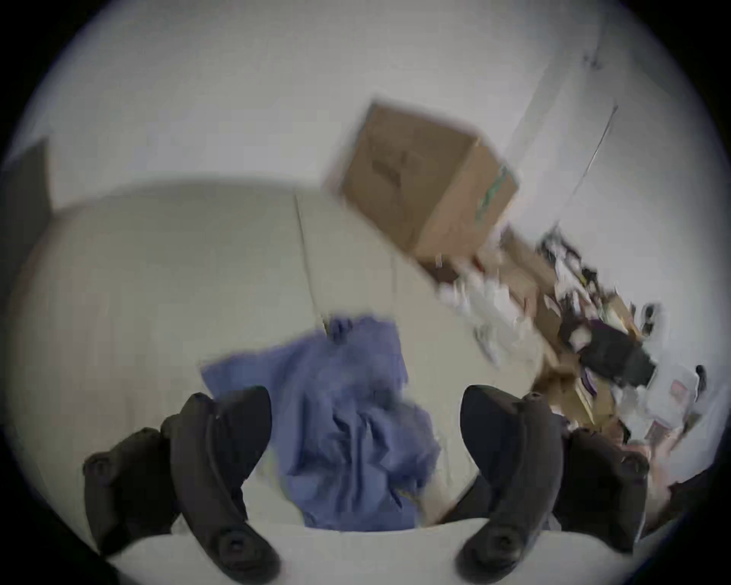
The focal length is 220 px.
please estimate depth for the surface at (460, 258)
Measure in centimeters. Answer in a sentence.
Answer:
The camera sees the surface at (460, 258) at a depth of 101 centimeters.
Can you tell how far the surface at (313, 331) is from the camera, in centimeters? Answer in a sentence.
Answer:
The surface at (313, 331) has a depth from the camera of 40 centimeters.
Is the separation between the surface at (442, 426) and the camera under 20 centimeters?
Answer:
no
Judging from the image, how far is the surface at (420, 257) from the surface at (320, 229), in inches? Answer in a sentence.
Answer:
The surface at (320, 229) lies at a distance from the surface at (420, 257) of about 16 inches.
